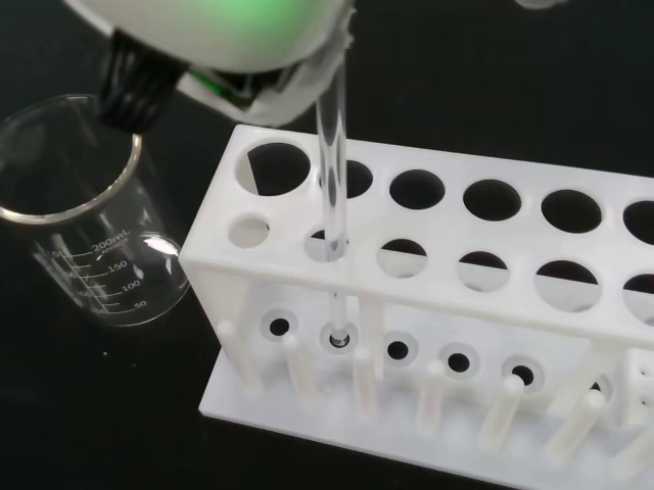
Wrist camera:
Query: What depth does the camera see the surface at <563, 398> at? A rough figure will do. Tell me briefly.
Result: Approximately 25 cm.
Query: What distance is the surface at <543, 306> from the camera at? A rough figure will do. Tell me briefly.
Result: Depth: 21 cm.
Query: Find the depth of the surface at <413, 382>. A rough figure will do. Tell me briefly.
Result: About 28 cm from the camera.
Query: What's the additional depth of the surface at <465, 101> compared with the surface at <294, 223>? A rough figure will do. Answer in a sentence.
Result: The surface at <465, 101> is farther by 15 cm.
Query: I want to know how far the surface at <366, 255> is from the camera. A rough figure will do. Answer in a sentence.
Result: The depth is 23 cm.
